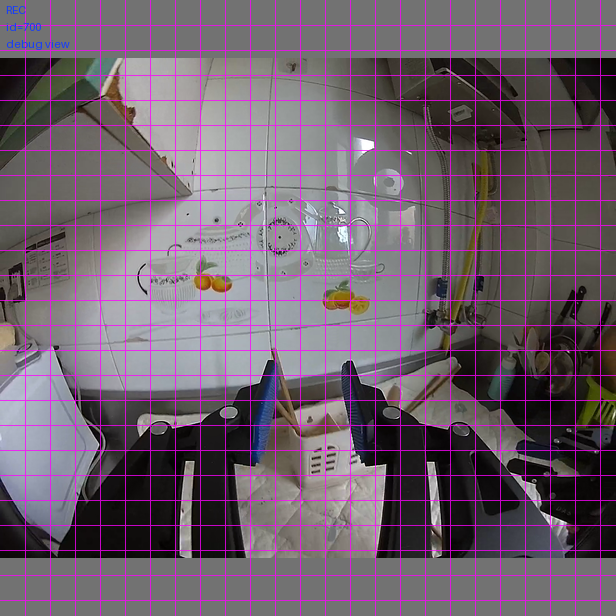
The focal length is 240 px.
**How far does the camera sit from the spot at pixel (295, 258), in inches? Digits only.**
15.9

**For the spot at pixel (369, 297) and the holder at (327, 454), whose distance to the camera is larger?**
spot at pixel (369, 297)

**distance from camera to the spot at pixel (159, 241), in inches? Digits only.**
12.8

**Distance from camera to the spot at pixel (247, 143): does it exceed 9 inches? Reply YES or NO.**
YES

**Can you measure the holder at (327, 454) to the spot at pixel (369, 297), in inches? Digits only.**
12.0

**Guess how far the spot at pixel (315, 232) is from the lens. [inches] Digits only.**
15.8

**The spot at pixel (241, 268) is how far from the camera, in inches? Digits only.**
15.0

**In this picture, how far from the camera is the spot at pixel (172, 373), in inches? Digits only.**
15.3

